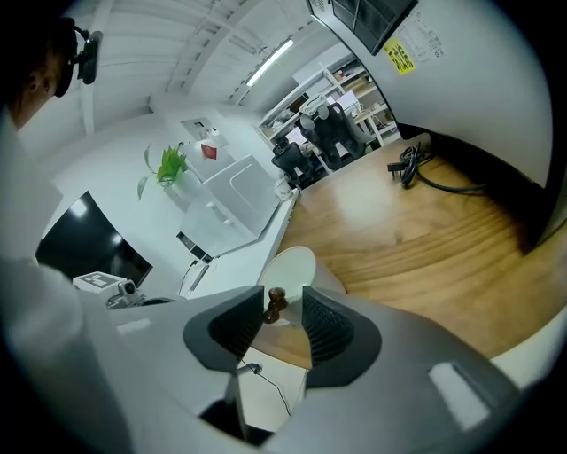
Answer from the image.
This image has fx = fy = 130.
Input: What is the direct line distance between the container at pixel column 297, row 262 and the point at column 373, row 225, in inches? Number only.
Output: 6.7
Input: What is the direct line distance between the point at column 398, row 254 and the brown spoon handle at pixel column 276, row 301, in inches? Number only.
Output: 7.0
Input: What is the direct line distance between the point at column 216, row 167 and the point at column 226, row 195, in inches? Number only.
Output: 34.5
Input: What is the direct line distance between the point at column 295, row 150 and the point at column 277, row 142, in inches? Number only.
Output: 15.7
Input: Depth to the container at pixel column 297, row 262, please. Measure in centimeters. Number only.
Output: 15.0
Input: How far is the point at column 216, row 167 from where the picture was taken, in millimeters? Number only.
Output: 1049
